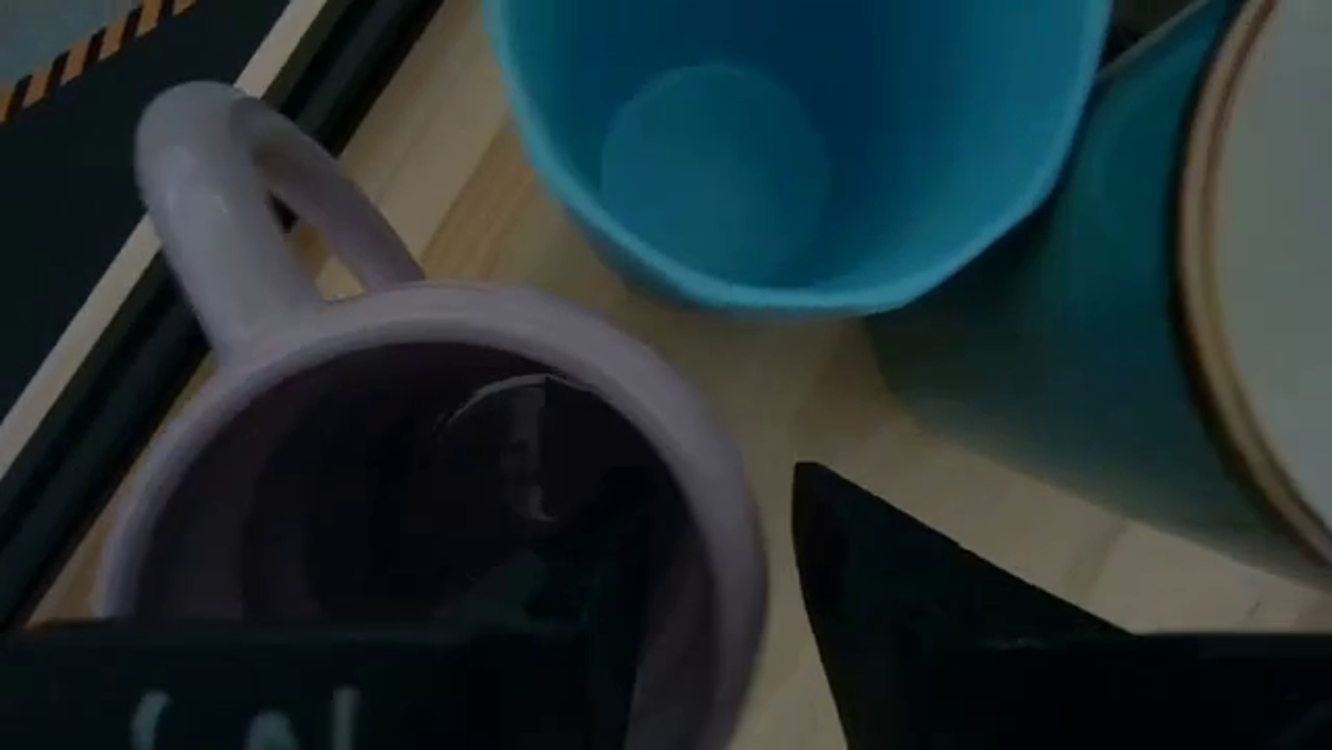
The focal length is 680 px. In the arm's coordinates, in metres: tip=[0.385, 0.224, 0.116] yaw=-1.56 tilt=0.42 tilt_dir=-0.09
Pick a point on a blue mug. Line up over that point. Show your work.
Blue mug: pixel (802, 146)
Spot straight below the gripper: (732, 499)
Error right in the picture ~ 0.027 m
Error up in the picture ~ 0.086 m
Picture right, in the arm's axes = (cos(yaw), sin(yaw)) = (cos(-1.56), sin(-1.56)) = (0.011, -1.000)
Picture up, in the arm's axes = (-sin(yaw), cos(yaw)) = (1.000, 0.011)
Move = error right * picture right + error up * picture up = 0.027 * (0.011, -1.000) + 0.086 * (1.000, 0.011) = (0.086, -0.026) m
New position = tip + move = (0.385, 0.224) + (0.086, -0.026) = (0.471, 0.198) m
Length of the move = sqrt(0.086**2 + (-0.026)**2) = 0.090 m
Lined up to begin with (within 0.02 m)? 0.090 >= 0.02, so no
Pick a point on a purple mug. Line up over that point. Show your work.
Purple mug: pixel (448, 521)
Spot straight below the gripper: (732, 499)
Error right in the picture ~ -0.057 m
Error up in the picture ~ -0.008 m
Picture right, in the arm's axes = (cos(yaw), sin(yaw)) = (cos(-1.56), sin(-1.56)) = (0.011, -1.000)
Picture up, in the arm's axes = (-sin(yaw), cos(yaw)) = (1.000, 0.011)
Move = error right * picture right + error up * picture up = -0.057 * (0.011, -1.000) + (-0.008) * (1.000, 0.011) = (-0.009, 0.057) m
New position = tip + move = (0.385, 0.224) + (-0.009, 0.057) = (0.376, 0.281) m
Length of the move = sqrt((-0.009)**2 + 0.057**2) = 0.058 m
Lined up to begin with (within 0.02 m)? 0.058 >= 0.02, so no
